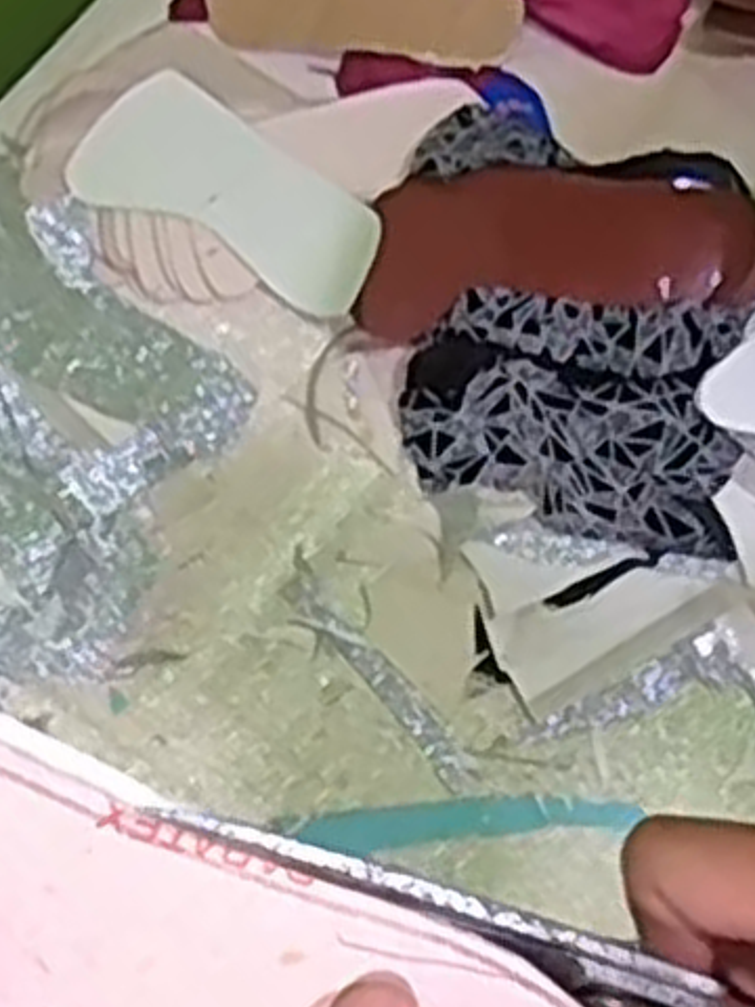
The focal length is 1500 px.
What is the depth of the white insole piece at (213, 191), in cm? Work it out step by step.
Edges: (96, 122), (372, 265)
Real size ≈ 15.0 cm
Size in the image = √((372 - 96)² + (265 - 122)²) = 311 px
Depth = focal length · real size / size in the image = 1500 · 15.0 / 311 = 72.3 cm
